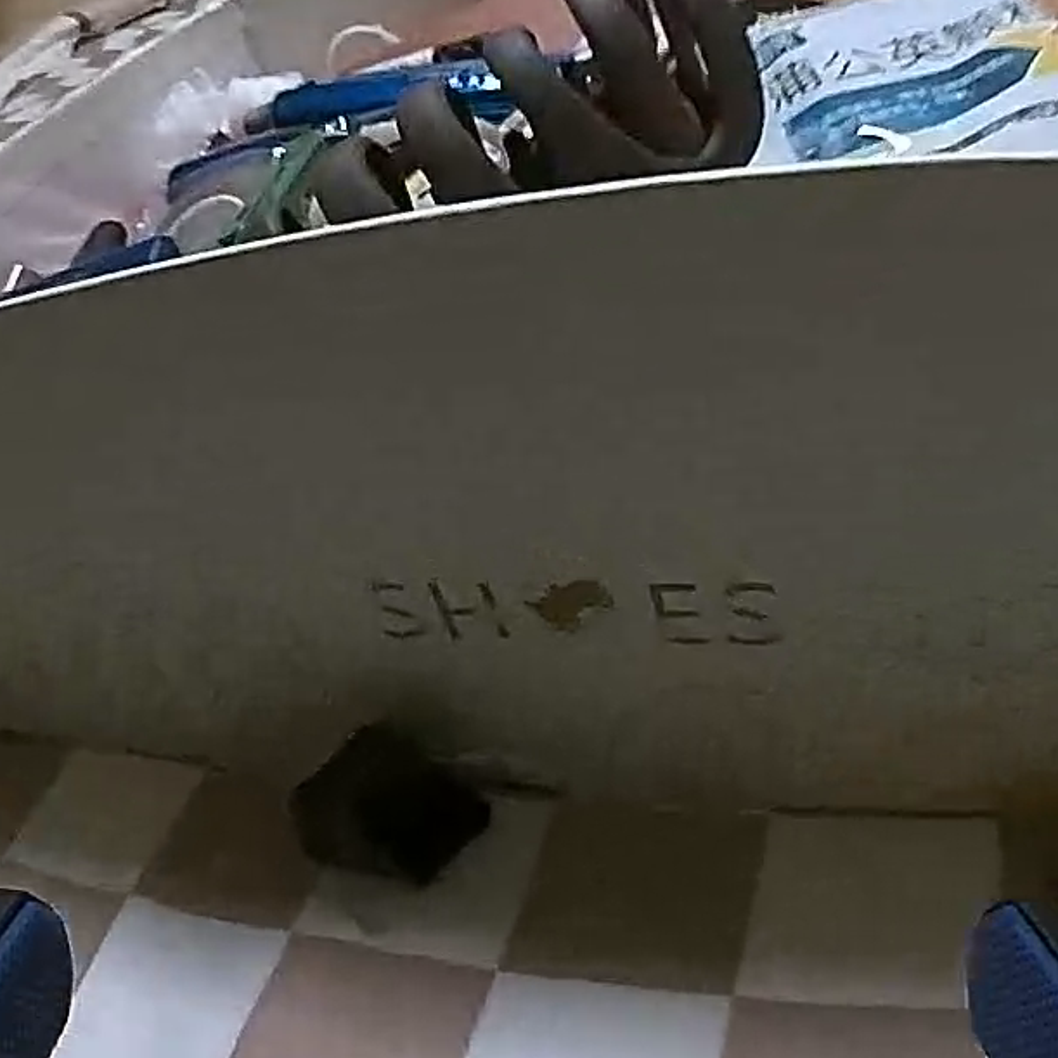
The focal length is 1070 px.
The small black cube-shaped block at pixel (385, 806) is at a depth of 7.1 inches.
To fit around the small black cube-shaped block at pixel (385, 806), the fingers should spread 1.1 inches.
